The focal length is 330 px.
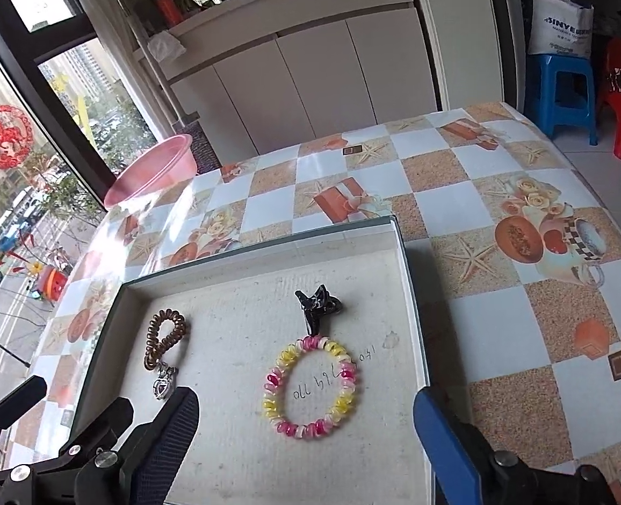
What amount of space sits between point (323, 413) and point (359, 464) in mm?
42

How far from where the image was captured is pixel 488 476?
5.8 centimetres

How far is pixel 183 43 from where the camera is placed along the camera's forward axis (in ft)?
3.677

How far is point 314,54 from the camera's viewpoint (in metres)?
1.193

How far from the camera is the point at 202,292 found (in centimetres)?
31.4

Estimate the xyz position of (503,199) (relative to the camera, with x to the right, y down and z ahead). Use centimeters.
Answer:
(18.1, -5.7, 27.3)

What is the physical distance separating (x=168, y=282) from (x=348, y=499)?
0.263m

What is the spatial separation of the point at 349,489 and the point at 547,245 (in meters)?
0.237

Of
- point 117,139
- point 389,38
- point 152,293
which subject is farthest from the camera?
point 117,139

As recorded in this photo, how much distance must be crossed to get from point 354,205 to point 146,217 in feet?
1.117

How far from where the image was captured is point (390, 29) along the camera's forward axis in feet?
3.560

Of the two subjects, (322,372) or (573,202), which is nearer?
(322,372)

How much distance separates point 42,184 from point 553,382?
53.73 inches

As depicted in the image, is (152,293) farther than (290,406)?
Yes

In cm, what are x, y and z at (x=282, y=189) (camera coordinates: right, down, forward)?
(-3.3, -7.8, 39.9)

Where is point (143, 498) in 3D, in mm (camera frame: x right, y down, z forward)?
(-42, 59, 57)

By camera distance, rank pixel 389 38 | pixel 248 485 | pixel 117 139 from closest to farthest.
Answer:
pixel 248 485
pixel 389 38
pixel 117 139

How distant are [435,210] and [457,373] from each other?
6.27 inches

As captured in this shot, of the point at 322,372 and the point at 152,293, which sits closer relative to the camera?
the point at 322,372

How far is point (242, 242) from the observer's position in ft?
1.156

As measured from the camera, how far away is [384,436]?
0.172 meters

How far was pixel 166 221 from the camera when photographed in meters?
0.457

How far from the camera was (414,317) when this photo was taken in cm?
19.8
